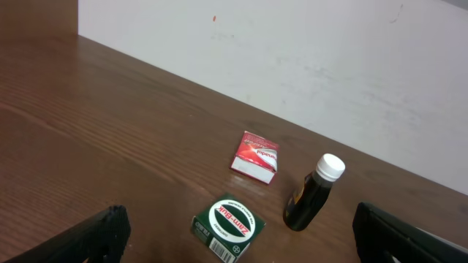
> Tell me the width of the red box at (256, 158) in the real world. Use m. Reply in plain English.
The physical width of the red box at (256, 158) comes out to 0.065 meters.
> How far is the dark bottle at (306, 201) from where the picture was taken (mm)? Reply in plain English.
Along the camera's viewing axis, the dark bottle at (306, 201) is 299 millimeters out.
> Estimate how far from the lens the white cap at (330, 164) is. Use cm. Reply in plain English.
The distance between the lens and the white cap at (330, 164) is 27.7 centimeters.
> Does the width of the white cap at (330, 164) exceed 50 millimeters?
No
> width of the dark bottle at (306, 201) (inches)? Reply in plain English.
From the image, the width of the dark bottle at (306, 201) is estimated at 1.3 inches.
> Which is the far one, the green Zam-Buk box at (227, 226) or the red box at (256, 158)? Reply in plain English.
Of the two, the green Zam-Buk box at (227, 226) and the red box at (256, 158), the farther is the red box.
